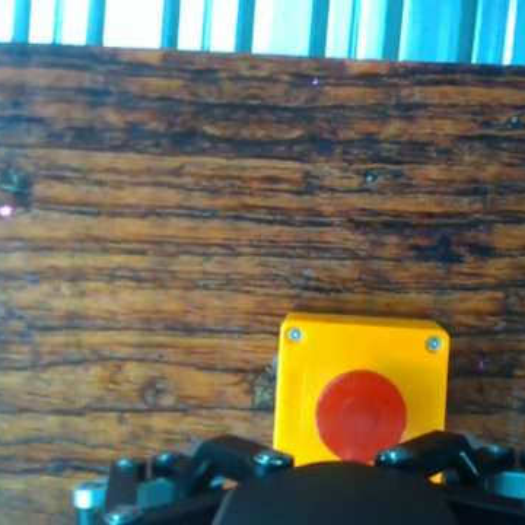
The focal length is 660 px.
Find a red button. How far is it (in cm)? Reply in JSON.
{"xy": [360, 406], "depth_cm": 28.7}
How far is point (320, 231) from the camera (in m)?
0.362
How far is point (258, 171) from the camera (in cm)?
36.0
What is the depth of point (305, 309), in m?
0.364
